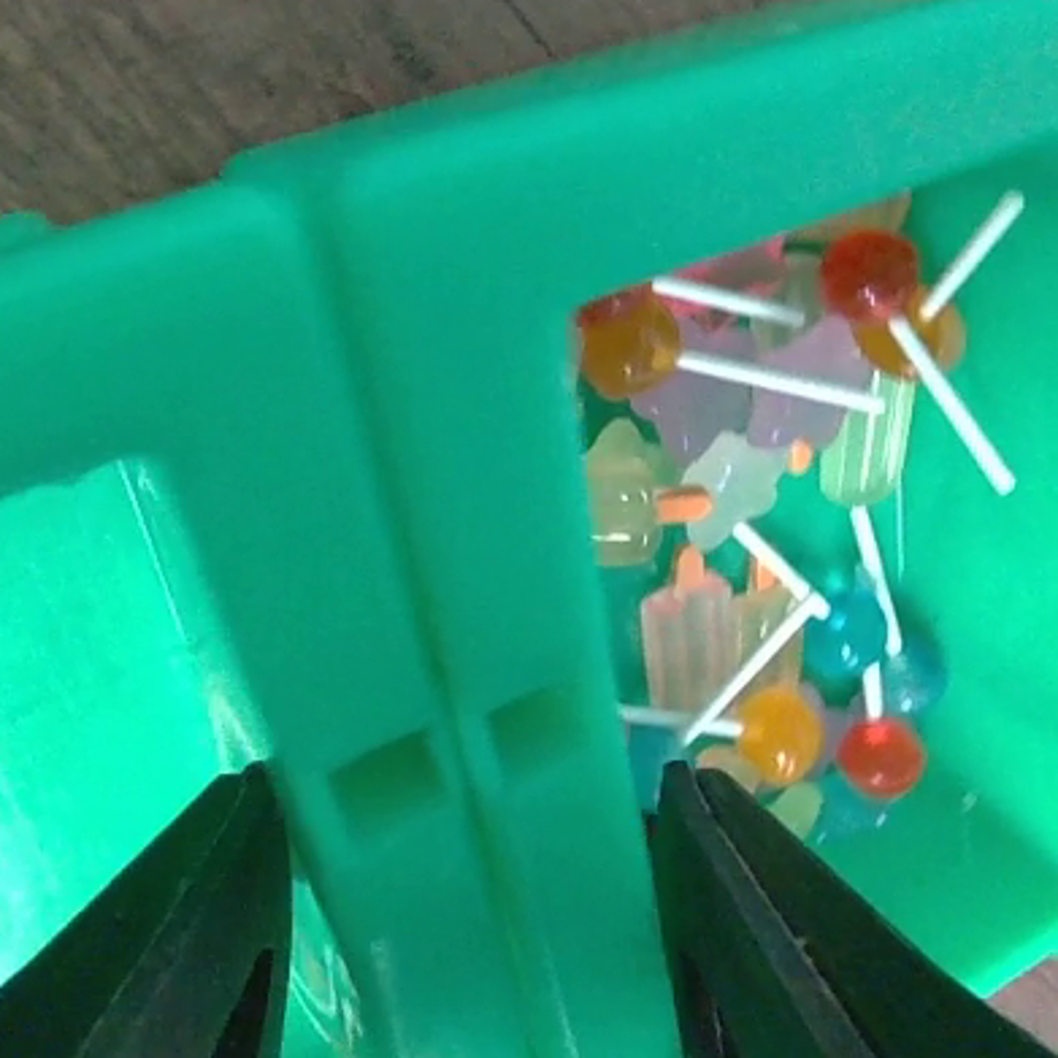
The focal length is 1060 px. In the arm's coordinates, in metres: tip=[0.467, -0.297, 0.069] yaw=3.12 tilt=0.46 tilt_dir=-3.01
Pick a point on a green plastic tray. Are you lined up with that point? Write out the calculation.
Green plastic tray: pixel (236, 434)
Where the gripper would land: (475, 831)
Error right in the image ~ -0.020 m
Error up in the image ~ 0.045 m
Image right, in the arm's axes = (cos(yaw), sin(yaw)) = (cos(3.12), sin(3.12)) = (-1.000, 0.022)
Image up, in the arm's axes = (-sin(yaw), cos(yaw)) = (-0.022, -1.000)
Move = error right * image right + error up * image up = -0.020 * (-1.000, 0.022) + 0.045 * (-0.022, -1.000) = (0.019, -0.045) m
New position = tip + move = (0.467, -0.297) + (0.019, -0.045) = (0.486, -0.342) m
Distance to move = sqrt(0.019**2 + (-0.045)**2) = 0.049 m
Lined up (within 0.02 m)? 0.049 >= 0.02, so no
